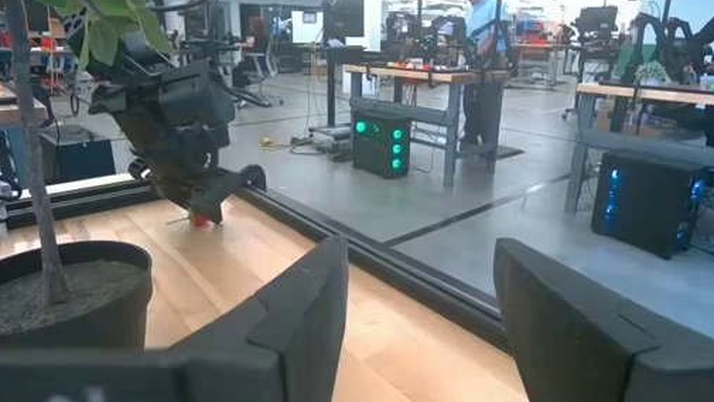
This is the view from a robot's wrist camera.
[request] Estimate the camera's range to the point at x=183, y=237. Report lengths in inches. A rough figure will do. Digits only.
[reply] 25
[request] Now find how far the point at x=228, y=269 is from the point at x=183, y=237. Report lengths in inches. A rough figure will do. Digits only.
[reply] 5
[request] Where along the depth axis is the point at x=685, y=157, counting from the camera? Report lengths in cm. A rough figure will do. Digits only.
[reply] 213
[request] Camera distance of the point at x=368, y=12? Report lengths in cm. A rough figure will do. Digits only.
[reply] 330
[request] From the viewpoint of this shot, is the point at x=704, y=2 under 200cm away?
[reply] nope
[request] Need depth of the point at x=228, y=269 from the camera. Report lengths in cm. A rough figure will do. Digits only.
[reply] 55
